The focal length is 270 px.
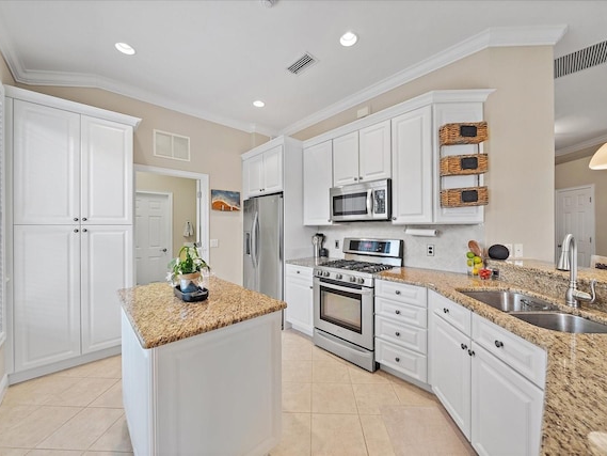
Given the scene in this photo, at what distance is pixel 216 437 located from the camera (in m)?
1.28

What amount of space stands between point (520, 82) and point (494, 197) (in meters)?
1.02

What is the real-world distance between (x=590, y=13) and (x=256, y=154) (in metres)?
3.46

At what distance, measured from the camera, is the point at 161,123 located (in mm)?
3420

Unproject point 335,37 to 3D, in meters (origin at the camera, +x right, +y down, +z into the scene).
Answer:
(0.28, -1.64, 2.28)

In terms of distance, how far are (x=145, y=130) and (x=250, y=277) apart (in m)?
2.29

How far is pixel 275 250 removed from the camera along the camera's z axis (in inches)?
137

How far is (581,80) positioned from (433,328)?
11.0 ft

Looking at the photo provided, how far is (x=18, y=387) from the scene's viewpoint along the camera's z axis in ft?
7.38

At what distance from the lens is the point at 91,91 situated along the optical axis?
2928 millimetres

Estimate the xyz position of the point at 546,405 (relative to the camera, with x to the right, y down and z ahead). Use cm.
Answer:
(55, 40, 58)

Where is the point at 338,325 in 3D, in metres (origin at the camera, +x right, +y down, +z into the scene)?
(0.36, 0.99, 2.71)

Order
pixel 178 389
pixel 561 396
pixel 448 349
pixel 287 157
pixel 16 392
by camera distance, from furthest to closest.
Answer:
pixel 287 157 > pixel 16 392 > pixel 448 349 > pixel 178 389 > pixel 561 396

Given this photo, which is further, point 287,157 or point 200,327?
point 287,157

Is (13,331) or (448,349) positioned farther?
(13,331)

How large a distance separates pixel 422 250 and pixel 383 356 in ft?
3.65

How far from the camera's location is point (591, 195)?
4.63 m

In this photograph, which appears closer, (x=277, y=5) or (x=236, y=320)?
(x=236, y=320)

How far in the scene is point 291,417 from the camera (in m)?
1.90

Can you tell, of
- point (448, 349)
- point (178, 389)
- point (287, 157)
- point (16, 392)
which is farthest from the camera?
point (287, 157)

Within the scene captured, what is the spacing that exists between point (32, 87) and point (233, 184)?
2.25 m

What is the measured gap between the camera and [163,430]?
1143 mm

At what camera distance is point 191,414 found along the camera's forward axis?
121 centimetres
